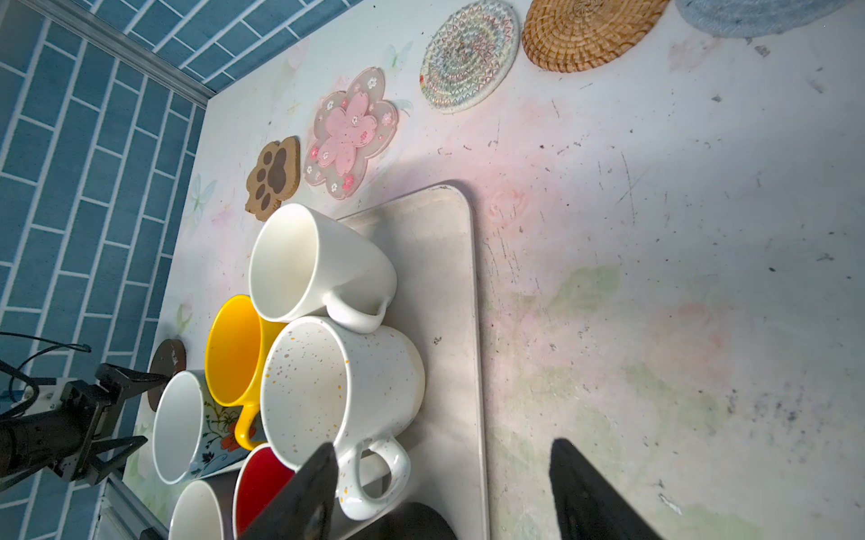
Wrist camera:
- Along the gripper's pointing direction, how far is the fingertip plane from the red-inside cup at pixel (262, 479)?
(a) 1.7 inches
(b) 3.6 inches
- b
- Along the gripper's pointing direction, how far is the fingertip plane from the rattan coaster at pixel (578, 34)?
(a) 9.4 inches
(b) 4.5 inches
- a
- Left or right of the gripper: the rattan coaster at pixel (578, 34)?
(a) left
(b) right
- b
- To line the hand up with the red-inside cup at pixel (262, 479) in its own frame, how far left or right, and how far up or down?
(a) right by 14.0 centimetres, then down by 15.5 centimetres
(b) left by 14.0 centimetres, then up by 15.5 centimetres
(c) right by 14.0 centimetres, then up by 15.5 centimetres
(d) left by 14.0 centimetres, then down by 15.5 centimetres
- d
